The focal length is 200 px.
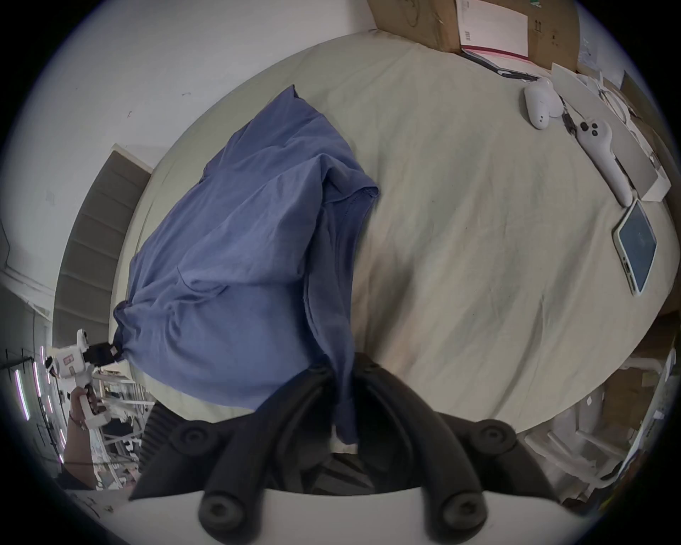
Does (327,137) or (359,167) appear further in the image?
(327,137)

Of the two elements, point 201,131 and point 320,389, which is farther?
point 201,131

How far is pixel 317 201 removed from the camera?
5.64 inches

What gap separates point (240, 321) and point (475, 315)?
0.181m

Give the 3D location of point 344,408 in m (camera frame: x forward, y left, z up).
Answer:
(0.086, -0.002, -0.068)

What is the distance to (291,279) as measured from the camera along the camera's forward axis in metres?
0.140

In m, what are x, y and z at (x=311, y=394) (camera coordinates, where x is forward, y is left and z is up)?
(0.070, 0.011, -0.048)

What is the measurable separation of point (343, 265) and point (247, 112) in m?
0.466

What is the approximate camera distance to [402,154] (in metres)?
0.159

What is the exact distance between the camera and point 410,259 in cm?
13.2

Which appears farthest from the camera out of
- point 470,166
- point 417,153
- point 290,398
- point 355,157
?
point 355,157

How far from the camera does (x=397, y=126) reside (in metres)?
0.171

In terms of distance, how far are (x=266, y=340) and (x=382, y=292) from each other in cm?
9.5

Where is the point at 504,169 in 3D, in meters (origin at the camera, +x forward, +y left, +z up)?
(0.122, -0.144, 0.090)

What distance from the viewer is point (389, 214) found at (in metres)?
0.147

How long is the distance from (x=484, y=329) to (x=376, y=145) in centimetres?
18.3

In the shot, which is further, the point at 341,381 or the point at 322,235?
the point at 322,235

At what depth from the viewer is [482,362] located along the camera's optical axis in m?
0.098

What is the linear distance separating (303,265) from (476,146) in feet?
0.627

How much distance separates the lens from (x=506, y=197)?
11.7cm

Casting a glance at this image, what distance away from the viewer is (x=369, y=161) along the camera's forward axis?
0.168 metres

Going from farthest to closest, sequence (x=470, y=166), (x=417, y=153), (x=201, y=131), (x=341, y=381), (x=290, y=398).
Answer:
(x=201, y=131)
(x=417, y=153)
(x=470, y=166)
(x=341, y=381)
(x=290, y=398)

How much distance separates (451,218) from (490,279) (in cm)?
5.2
